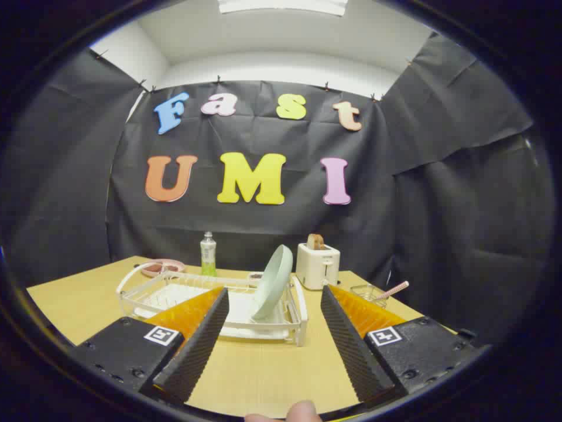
Quick one: depth of point (341, 165)?
[A] 1002 mm
[B] 579 mm

A

Quick one: depth of point (208, 104)?
[A] 885 mm
[B] 3095 mm
[C] 2039 mm
[D] 1344 mm

A

Quick one: depth of point (236, 262)?
[A] 1232 mm
[B] 878 mm
[C] 1727 mm

B

Quick one: depth of point (167, 128)?
[A] 573 mm
[B] 1233 mm
[C] 391 mm
[D] 841 mm

D

Quick one: depth of point (175, 210)?
[A] 1610 mm
[B] 442 mm
[C] 843 mm

C

